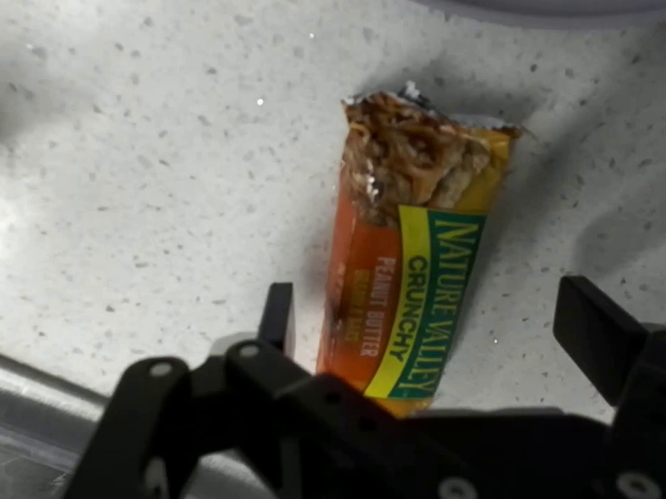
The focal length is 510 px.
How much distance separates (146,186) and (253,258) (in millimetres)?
41

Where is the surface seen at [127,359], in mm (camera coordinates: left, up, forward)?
(75, -40, 185)

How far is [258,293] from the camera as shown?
6.88 inches

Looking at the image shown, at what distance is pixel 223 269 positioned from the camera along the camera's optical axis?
0.556ft

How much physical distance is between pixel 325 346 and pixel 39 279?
9.8 cm

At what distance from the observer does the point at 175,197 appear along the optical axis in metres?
0.16

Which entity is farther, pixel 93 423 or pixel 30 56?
pixel 93 423

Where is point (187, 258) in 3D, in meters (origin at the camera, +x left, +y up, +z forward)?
(0.048, -0.003, 0.167)

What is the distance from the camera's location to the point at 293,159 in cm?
15.4

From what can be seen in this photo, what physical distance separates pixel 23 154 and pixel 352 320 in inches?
4.30

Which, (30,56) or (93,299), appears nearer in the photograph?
(30,56)

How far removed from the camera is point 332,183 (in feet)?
0.52

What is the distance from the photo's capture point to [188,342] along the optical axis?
0.18 m

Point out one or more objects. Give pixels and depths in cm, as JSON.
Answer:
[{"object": "orange-wrapped granola bar", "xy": [399, 292], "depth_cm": 14.8}]

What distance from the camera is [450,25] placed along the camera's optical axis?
13.9 cm

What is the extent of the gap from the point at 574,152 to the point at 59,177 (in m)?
0.16

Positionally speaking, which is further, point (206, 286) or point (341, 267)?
point (206, 286)

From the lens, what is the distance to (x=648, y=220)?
0.17m
